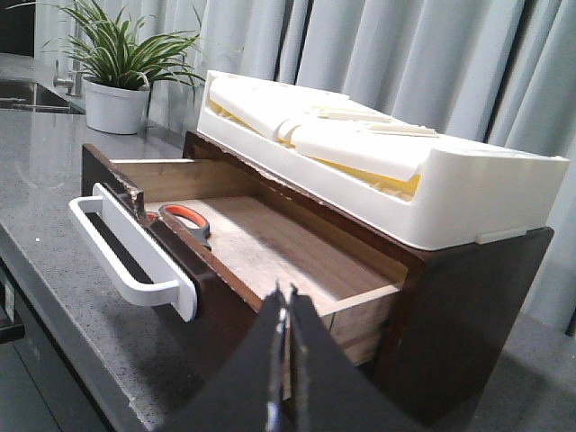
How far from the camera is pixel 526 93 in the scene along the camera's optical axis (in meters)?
0.700

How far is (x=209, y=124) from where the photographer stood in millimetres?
468

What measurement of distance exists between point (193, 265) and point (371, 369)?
15.3 cm

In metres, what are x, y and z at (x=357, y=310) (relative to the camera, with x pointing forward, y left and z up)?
(0.286, -0.043, -0.068)

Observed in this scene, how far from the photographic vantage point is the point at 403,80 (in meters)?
0.821

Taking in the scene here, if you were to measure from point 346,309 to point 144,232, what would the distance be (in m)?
0.164

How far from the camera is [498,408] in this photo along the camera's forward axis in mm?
490

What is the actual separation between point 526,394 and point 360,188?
374mm

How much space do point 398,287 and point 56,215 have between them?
0.567 m

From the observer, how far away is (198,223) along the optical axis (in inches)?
18.06

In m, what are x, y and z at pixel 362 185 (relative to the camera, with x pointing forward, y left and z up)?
(0.336, -0.054, 0.016)

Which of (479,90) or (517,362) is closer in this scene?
(517,362)

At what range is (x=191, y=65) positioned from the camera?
49.00 inches

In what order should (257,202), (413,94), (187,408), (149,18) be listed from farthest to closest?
(149,18), (413,94), (257,202), (187,408)

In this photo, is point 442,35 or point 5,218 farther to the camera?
point 442,35

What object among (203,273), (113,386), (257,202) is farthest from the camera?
(257,202)

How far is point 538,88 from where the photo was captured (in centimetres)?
67.8

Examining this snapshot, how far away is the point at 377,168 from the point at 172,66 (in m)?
0.988

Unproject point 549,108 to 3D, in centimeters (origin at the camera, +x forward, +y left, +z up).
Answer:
(67.9, -39.4, 15.0)

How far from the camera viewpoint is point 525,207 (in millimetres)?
376

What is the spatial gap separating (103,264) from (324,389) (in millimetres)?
285

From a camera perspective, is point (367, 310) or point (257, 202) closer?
point (367, 310)

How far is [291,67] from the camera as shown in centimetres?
103.3
